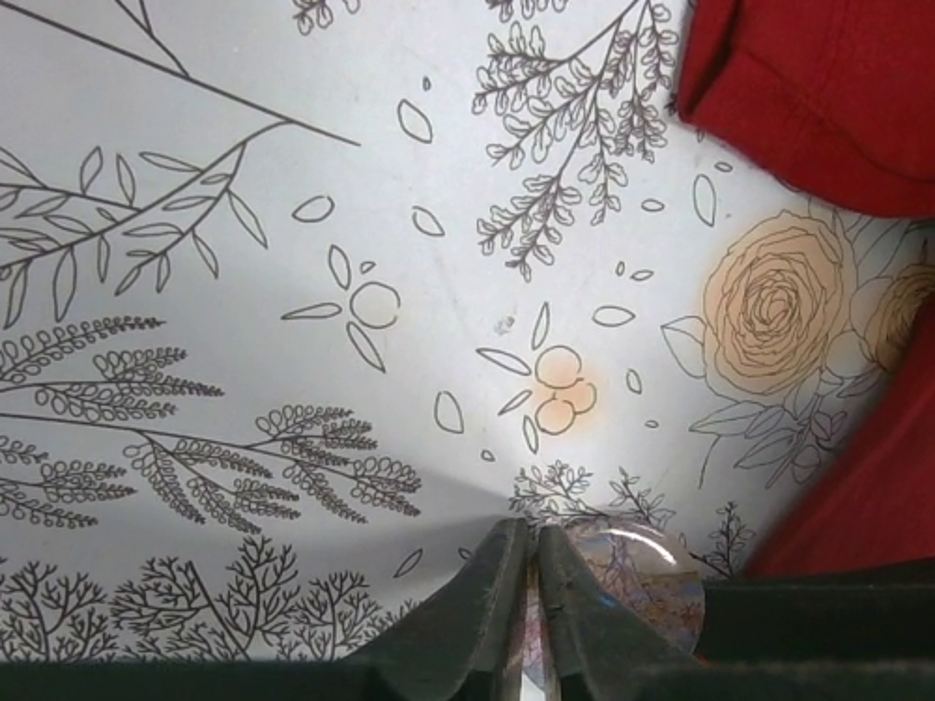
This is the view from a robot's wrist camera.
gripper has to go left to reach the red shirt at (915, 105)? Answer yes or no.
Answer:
no
